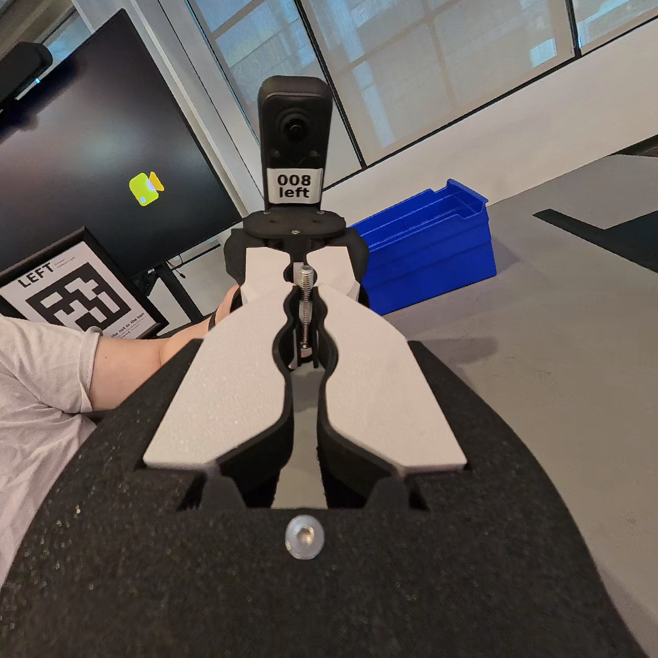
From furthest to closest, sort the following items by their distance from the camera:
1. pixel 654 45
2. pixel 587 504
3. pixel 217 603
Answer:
pixel 654 45 > pixel 587 504 > pixel 217 603

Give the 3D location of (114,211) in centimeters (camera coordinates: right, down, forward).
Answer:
(-116.1, -63.5, 162.5)

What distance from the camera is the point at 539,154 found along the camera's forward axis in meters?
2.475

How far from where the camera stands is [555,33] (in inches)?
85.74

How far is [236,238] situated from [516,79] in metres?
3.052

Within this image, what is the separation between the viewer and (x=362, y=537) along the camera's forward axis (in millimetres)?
51

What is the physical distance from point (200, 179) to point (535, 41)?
8.085 feet

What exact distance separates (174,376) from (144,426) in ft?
0.051

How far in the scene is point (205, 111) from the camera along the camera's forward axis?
7.438 ft

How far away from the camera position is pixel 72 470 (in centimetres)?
5.9

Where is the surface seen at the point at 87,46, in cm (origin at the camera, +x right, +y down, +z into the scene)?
(-105.8, -123.5, 126.8)

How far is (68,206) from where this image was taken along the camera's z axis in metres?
1.618

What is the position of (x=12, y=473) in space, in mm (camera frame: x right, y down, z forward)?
(-331, 149, 323)

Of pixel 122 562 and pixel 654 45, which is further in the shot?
pixel 654 45

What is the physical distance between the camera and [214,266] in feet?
10.105

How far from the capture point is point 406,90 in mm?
2373

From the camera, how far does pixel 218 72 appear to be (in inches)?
91.82

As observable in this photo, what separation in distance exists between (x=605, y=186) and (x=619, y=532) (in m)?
0.534

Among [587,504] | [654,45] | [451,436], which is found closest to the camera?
[451,436]

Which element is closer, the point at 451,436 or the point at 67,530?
the point at 67,530

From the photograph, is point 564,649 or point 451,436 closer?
point 564,649

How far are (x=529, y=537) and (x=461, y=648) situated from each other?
0.022 m

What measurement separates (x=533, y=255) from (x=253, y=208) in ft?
8.083
